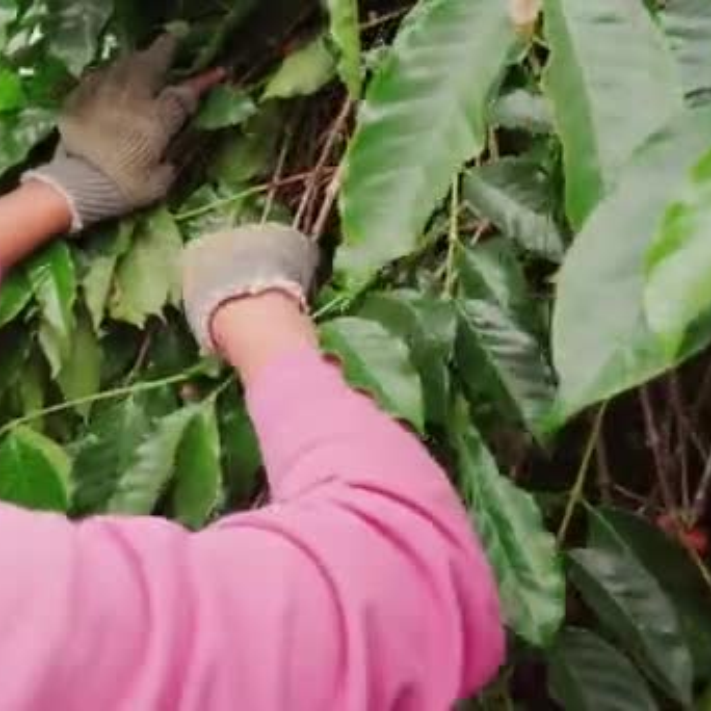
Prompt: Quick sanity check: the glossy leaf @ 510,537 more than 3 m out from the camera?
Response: No

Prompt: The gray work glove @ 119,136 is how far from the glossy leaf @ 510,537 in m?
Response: 0.47 m

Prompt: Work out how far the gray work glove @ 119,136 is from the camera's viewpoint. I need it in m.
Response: 2.17 m

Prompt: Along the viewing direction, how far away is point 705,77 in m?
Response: 1.61 m

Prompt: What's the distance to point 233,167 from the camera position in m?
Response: 2.18 m

